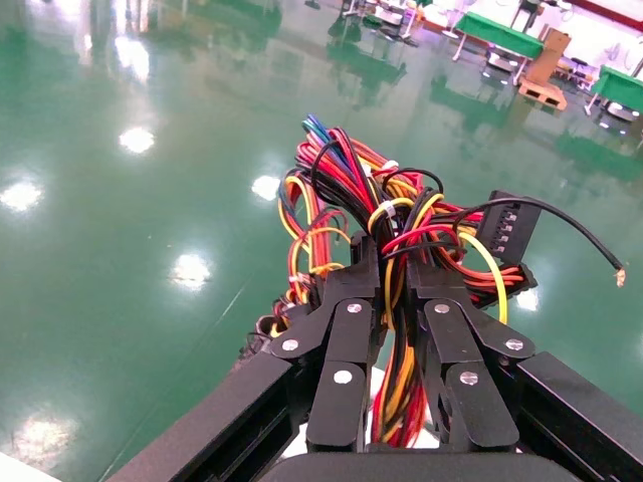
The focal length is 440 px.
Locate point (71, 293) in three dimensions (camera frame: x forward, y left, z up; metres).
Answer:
(1.462, 0.789, -0.168)

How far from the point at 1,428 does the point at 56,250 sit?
2.052 feet

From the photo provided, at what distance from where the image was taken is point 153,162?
6.844ft

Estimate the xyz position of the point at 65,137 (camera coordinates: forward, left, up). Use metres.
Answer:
(2.084, 1.147, 0.469)

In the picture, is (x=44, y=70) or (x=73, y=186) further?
(x=44, y=70)

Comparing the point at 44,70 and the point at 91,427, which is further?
the point at 44,70

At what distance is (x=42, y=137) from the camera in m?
2.045

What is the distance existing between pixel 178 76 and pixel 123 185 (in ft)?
4.088

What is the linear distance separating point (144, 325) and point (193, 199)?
68.6 cm

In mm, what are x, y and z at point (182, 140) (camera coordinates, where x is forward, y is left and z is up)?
(2285, 695, 509)

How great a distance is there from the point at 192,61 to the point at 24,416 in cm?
257.4

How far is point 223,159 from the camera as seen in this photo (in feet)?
7.354

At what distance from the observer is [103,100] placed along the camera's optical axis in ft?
7.873

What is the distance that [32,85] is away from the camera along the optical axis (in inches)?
92.38

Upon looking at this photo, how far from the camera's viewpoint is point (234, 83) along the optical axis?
117.99 inches

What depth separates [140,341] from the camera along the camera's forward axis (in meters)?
1.383

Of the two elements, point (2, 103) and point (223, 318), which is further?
point (2, 103)

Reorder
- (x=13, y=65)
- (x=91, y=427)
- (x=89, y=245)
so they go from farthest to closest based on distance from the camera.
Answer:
(x=13, y=65)
(x=89, y=245)
(x=91, y=427)

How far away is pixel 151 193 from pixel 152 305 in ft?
2.027

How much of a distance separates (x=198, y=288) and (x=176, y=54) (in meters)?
2.192

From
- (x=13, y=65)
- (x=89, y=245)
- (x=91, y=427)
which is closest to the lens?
(x=91, y=427)

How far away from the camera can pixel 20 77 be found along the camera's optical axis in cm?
238.7

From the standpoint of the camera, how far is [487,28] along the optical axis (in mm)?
5744
